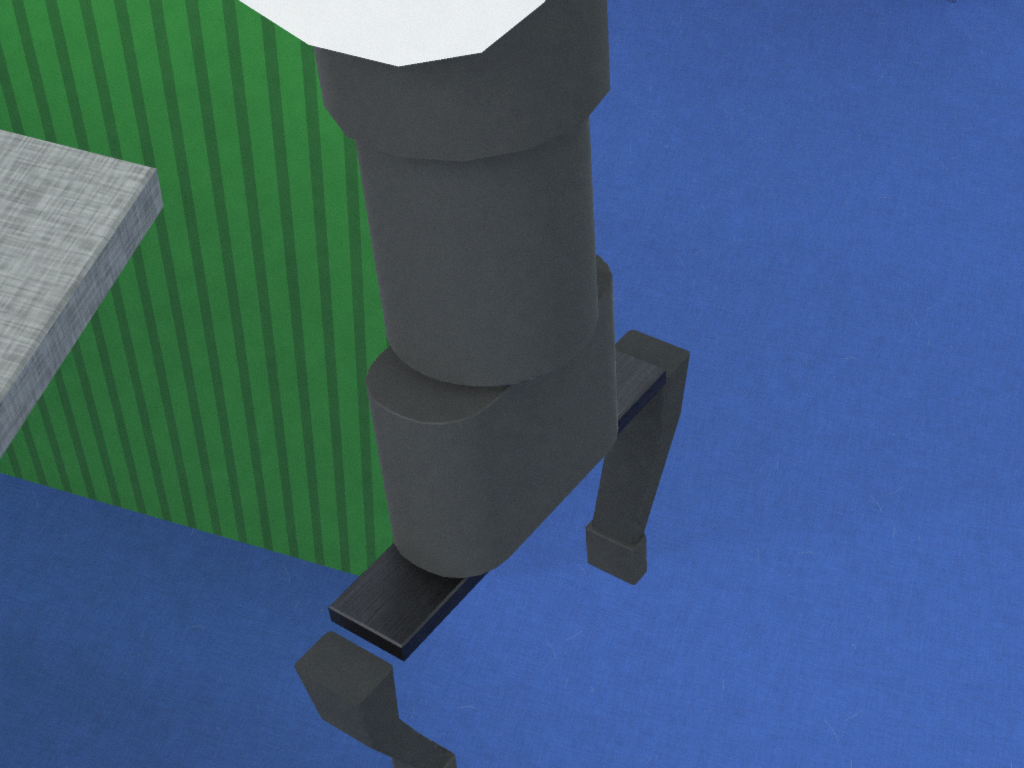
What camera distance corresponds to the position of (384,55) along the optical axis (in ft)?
0.95

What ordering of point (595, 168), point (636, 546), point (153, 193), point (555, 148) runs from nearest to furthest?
point (555, 148) < point (636, 546) < point (153, 193) < point (595, 168)

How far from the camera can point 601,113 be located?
2149 millimetres

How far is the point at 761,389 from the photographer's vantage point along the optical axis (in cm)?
185.1

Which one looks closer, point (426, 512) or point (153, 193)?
point (426, 512)

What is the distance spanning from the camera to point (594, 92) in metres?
0.32

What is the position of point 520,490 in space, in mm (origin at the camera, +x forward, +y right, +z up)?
(383, 2, -26)

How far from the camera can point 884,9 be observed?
2321 millimetres

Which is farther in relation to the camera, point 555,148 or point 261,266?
point 261,266

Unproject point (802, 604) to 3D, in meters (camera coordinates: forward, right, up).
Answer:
(1.667, 0.306, -0.232)

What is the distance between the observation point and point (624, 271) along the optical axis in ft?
6.44

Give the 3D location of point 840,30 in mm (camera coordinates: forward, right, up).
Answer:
(2285, 474, 511)

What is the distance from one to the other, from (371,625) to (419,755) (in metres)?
0.05

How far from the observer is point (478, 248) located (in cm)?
33.1

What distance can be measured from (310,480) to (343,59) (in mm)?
1271

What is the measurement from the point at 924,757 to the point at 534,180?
4.471 feet

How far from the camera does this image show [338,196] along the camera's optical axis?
4.069 feet

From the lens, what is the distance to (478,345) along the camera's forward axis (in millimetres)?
349

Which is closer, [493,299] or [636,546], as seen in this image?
[493,299]

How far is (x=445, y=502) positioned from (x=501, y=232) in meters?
0.07

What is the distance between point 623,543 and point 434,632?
3.856ft

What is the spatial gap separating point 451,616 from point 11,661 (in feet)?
1.46

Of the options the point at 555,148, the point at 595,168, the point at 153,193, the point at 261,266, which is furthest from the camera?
the point at 595,168
